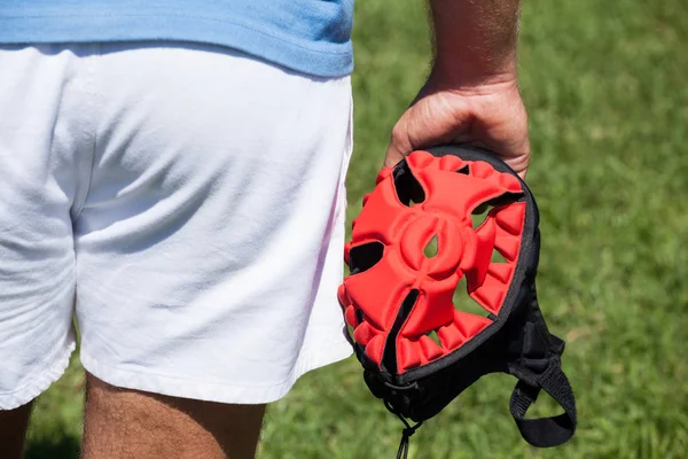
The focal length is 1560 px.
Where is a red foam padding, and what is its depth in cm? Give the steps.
Location: (436, 269)
Endpoints: (378, 363), (479, 163)
Size in the image = sqrt((479 - 378)**2 + (363 - 163)**2) = 224 px
Physical size ~ 16.6 cm
Depth = focal length * physical size / size in the image = 1560 * 16.6 / 224 = 115.6 cm
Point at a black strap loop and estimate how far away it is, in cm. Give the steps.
Location: (545, 425)
Endpoints: (542, 446), (553, 360)
Size in the image = sqrt((553 - 542)**2 + (446 - 360)**2) = 87 px
Physical size ~ 6.8 cm
Depth = focal length * physical size / size in the image = 1560 * 6.8 / 87 = 121.9 cm
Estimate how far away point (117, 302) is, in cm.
109.3
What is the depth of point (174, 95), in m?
1.020
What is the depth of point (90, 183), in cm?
106.0
